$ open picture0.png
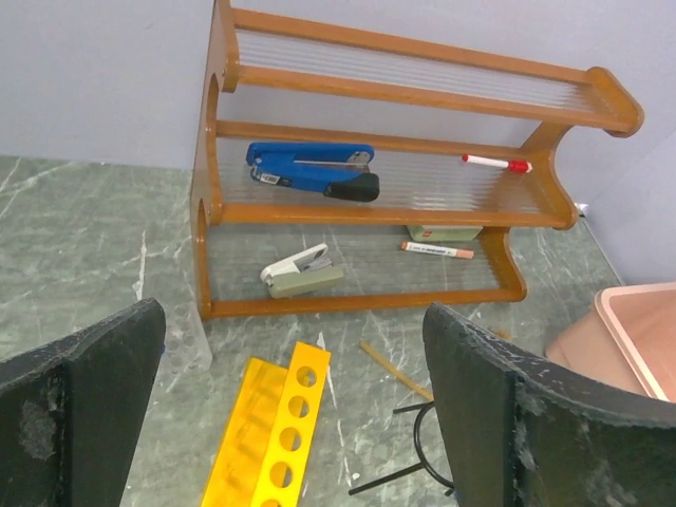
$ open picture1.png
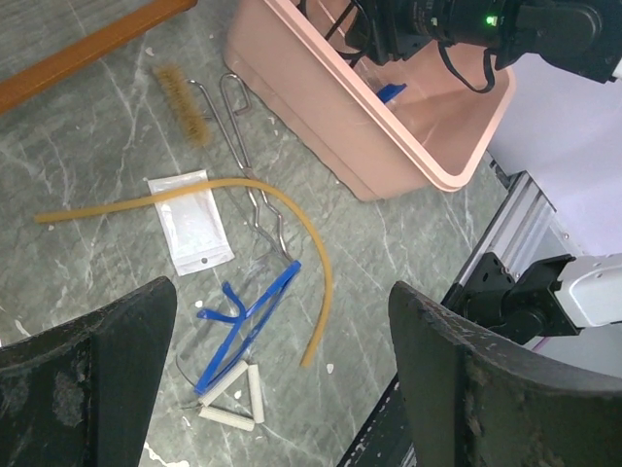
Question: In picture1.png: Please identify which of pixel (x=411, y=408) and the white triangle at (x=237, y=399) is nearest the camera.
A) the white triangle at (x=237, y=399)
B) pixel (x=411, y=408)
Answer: B) pixel (x=411, y=408)

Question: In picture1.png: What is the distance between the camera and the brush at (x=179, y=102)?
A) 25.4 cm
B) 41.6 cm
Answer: B) 41.6 cm

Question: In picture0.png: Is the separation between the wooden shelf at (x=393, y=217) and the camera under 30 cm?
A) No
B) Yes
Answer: A) No

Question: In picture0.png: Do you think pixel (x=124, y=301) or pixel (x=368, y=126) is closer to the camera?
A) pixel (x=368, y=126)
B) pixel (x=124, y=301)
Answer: B) pixel (x=124, y=301)

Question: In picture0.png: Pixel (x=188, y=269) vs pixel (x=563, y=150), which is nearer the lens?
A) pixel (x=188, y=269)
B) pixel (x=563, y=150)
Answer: A) pixel (x=188, y=269)

